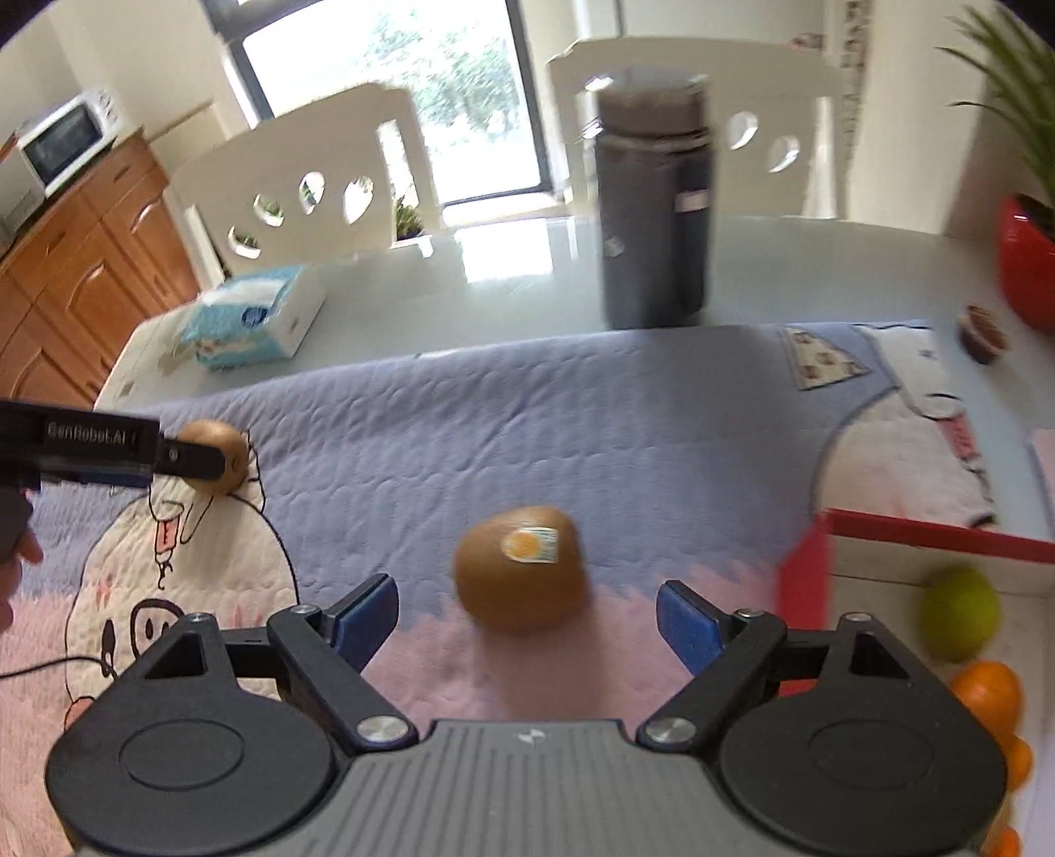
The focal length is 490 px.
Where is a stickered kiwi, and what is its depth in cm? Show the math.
Location: (520, 570)
Edges: (455, 585), (582, 559)
Size in the image = sqrt((582 - 455)^2 + (585 - 559)^2) = 130 px
Real size: about 6.1 cm
Depth = focal length * real size / size in the image = 490 * 6.1 / 130 = 23.0 cm
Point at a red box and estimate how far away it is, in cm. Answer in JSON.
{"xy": [802, 574], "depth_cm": 19.1}
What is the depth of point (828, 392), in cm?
26.8
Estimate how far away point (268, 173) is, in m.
0.46
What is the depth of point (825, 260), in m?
0.37
